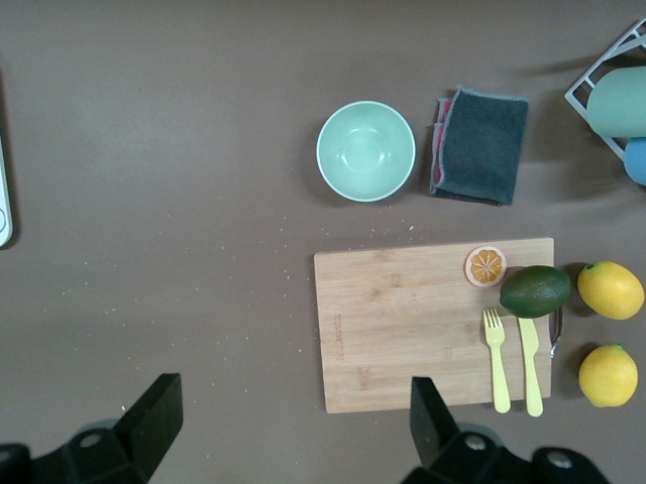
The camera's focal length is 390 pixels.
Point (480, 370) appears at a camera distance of 558 millimeters.
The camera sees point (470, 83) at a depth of 512 millimeters.
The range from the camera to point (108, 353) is 573 millimeters.
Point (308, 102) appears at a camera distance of 518 millimeters.
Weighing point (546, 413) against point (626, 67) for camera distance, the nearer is point (626, 67).
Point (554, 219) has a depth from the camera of 540 millimeters.
